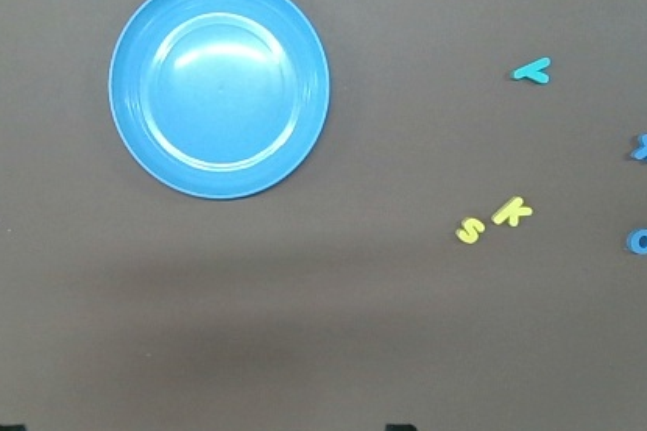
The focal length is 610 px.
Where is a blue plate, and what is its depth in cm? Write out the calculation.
Position in the image: (219, 66)
Endpoints: (109, 85), (328, 85)
Size in pixels = 328 - 109 = 219 px
Real size ≈ 19.7 cm
Depth = focal length × real size / size in pixels = 610 × 19.7 / 219 = 54.9 cm
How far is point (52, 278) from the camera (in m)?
0.594
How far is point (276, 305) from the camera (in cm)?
59.3
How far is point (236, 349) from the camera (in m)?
0.601
